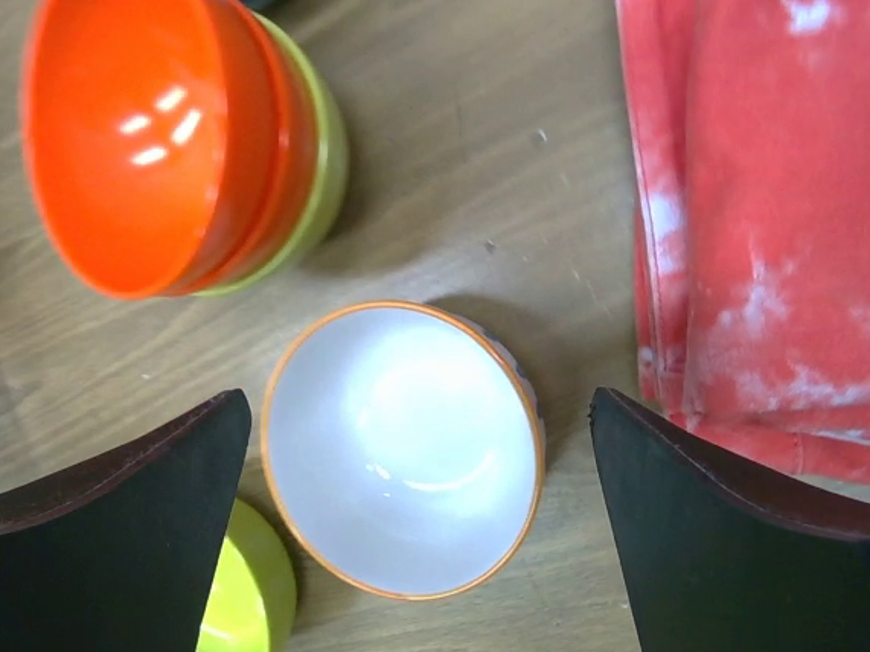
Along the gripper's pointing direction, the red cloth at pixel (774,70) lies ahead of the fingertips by 8.2 centimeters.
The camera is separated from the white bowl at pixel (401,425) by 26.5 centimeters.
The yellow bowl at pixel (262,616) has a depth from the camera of 24.5 centimeters.
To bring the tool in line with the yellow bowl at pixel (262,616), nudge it left.
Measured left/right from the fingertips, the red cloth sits 10.1 centimeters right.
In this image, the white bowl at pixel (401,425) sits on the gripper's left.
